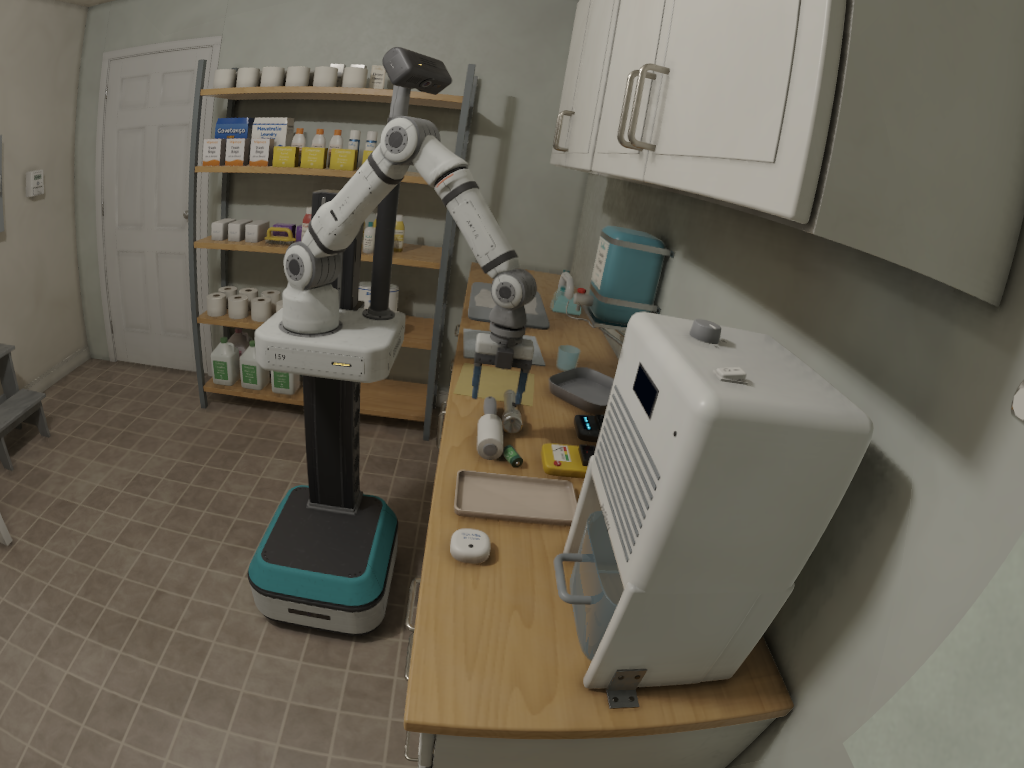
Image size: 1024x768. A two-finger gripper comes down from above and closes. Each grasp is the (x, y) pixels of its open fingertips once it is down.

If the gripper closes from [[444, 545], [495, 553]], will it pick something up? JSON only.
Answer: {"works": true}

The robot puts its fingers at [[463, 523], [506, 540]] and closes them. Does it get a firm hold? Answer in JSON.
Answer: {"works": false, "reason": "misses"}

